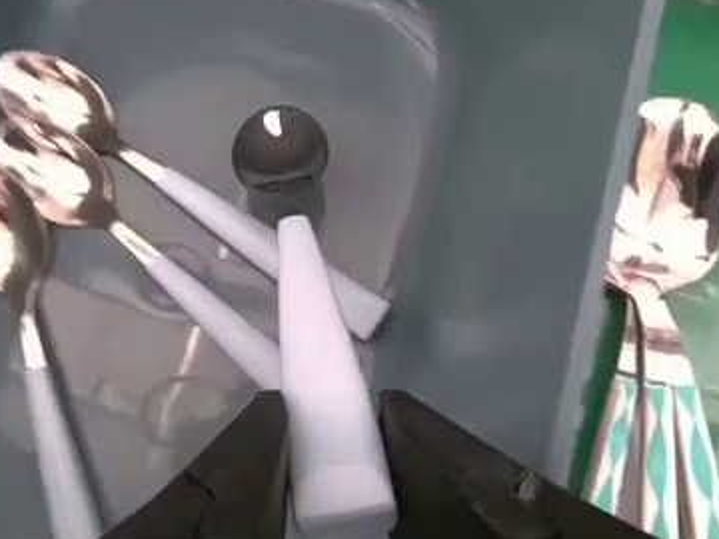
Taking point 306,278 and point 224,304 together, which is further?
point 224,304

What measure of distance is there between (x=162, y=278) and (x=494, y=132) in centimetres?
10.8

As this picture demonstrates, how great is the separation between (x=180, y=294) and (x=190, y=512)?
14.5cm

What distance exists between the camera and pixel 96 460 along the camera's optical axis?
0.194m

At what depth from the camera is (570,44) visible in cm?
14.4

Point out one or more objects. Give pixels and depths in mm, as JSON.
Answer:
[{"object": "light-blue-handled spoon", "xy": [302, 282], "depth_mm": 131}]

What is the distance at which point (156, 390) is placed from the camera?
0.650 ft

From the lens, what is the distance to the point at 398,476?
0.090 m

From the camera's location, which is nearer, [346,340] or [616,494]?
[346,340]

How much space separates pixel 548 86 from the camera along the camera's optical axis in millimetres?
151

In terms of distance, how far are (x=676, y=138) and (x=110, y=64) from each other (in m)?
0.184

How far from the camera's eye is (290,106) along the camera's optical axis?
0.207 metres

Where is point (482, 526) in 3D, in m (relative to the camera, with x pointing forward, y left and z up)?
(0.066, -0.012, -0.026)

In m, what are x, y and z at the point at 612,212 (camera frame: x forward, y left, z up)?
(0.112, -0.040, 0.009)

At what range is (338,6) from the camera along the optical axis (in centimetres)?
22.3

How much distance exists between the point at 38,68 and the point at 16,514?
0.148 metres

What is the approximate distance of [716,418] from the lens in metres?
0.201

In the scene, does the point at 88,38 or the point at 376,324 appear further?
the point at 88,38
